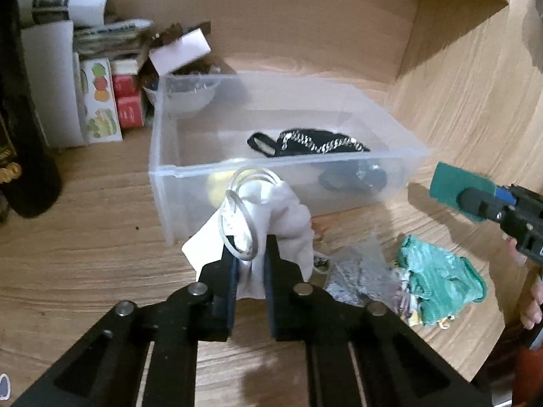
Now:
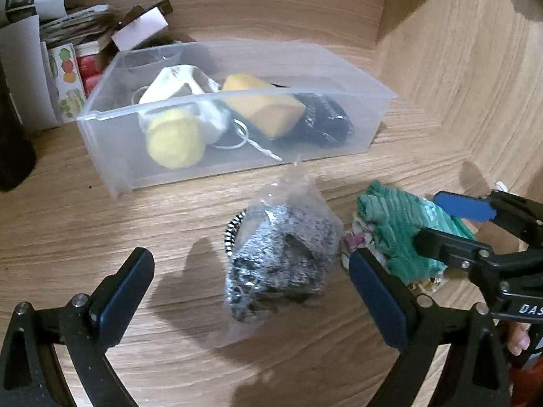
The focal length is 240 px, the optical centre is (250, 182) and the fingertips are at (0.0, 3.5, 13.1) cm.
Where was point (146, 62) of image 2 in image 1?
[185, 89]
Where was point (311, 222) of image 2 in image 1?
[374, 280]
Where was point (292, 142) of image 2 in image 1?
[341, 195]
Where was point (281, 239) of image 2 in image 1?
[355, 295]
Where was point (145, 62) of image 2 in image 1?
[184, 89]
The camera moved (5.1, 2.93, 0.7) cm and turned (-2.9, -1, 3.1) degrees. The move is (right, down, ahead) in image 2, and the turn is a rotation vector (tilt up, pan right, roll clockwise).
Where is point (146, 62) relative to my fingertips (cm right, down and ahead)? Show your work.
Same point in image 1: (185, 89)
Lens distortion: too large to triangulate
Estimated depth ≈ 24.0 cm
Right of the camera ≈ -12.4 cm
Down from the camera ≈ -14.3 cm
From the fingertips = (right, down, depth) - fingertips = (-12.4, -14.3, 24.0) - (0.0, 3.5, 13.1) = (-12.4, -17.8, 10.9) cm
Between the fingers? no
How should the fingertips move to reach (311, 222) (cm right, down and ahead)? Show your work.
Same point in image 1: (374, 280)
Lens distortion: too large to triangulate
Estimated depth ≈ 12.0 cm
Right of the camera = (x - centre x) · depth / focal length = (311 - 250) · 12.0 / 240 = 3.0 cm
Down from the camera = (y - centre y) · depth / focal length = (222 - 182) · 12.0 / 240 = 2.0 cm
From the fingertips = (right, down, depth) - fingertips = (3.0, 2.0, 12.0) - (0.0, 3.5, 13.1) = (3.0, -1.5, -1.1) cm
Between the fingers? maybe
